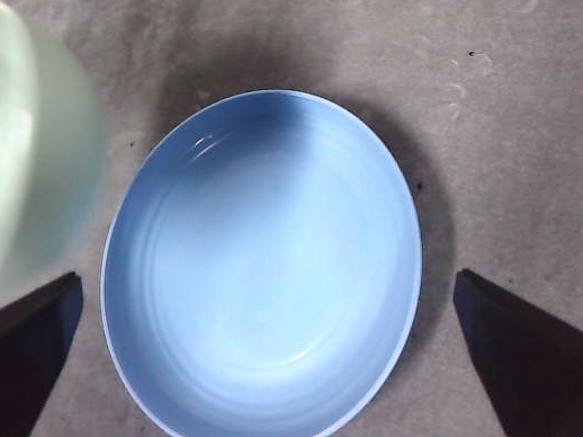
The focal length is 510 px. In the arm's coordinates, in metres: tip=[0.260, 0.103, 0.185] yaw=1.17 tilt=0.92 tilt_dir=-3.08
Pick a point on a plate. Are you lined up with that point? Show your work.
Plate: pixel (259, 347)
Spot straight below the gripper: (432, 344)
Error right in the picture ≈ -0.096 m
Error up in the picture ≈ 0.001 m
Picture right, in the arm's axes = (cos(yaw), sin(yaw)) = (cos(1.17), sin(1.17)) = (0.390, 0.921)
Picture up, in the arm's axes = (-sin(yaw), cos(yaw)) = (-0.921, 0.390)
Move = error right · picture right + error up · picture up = -0.096 · (0.390, 0.921) + 0.001 · (-0.921, 0.390) = (-0.038, -0.088) m
New position = tip + move = (0.260, 0.103) + (-0.038, -0.088) = (0.222, 0.015) m
Length of the move = √((-0.038)² + (-0.088)²) = 0.096 m
Lined up (within 0.02 m)? 0.096 ≥ 0.02, so no
